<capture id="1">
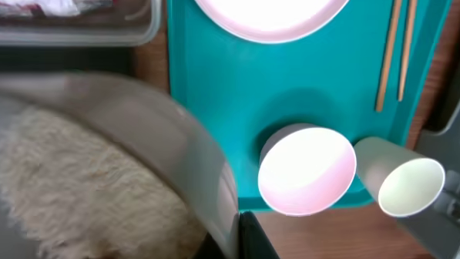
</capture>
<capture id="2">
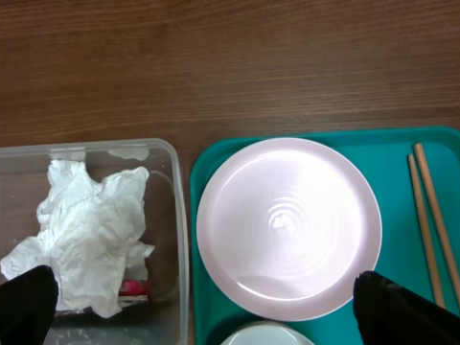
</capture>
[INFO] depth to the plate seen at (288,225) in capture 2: 34.3 centimetres
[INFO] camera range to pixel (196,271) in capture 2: 33.9 centimetres
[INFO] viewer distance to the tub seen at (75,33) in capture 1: 23.6 centimetres
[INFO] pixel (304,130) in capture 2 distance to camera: 35.7 centimetres
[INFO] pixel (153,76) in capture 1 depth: 27.9 centimetres
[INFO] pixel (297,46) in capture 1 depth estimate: 28.3 centimetres
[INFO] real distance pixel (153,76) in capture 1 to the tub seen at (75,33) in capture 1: 7.9 centimetres
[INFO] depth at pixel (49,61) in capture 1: 25.9 centimetres
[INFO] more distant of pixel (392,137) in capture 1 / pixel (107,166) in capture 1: pixel (392,137) in capture 1
